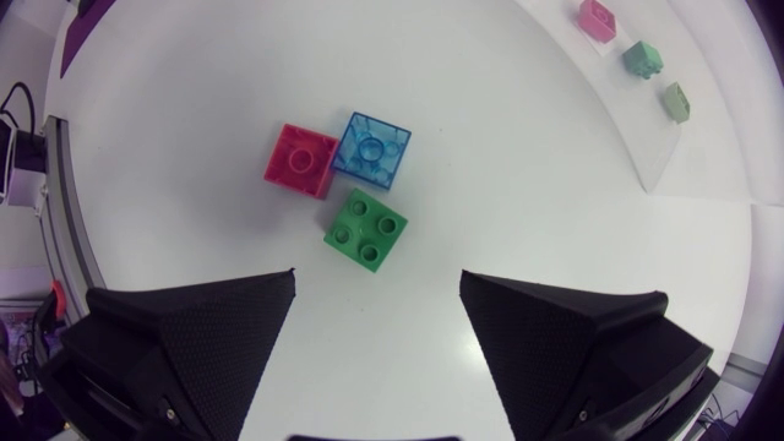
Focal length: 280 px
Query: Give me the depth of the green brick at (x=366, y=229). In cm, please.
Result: Close to 13.6 centimetres.
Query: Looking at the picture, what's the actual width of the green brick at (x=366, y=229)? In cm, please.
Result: Approximately 3.1 centimetres.
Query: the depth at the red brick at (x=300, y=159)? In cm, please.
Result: 13.9 centimetres or so.
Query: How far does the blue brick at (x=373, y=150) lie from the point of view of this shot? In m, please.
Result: Close to 0.138 metres.
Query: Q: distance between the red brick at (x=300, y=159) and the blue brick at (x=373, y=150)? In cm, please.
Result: Somewhere around 3.8 centimetres.
